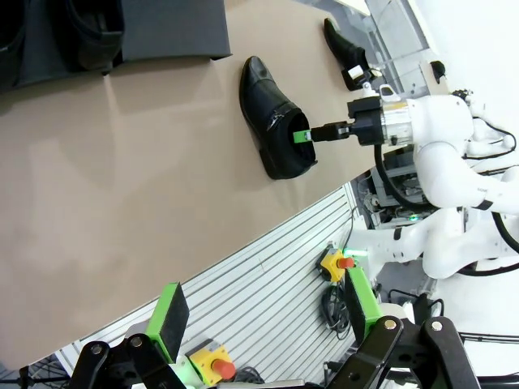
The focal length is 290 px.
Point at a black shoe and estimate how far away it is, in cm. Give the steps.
Location: (272, 117)
Edge pixels: (250, 126), (297, 107)
Size in the image = √((297 − 250)² + (126 − 107)²) = 51 px
Real size ≈ 10.2 cm
Distance = focal length × real size ÷ size in the image = 290 × 10.2 ÷ 51 = 58.0 cm
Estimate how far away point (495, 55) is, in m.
2.240
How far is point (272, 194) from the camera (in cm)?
61.3
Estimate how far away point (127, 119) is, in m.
0.420
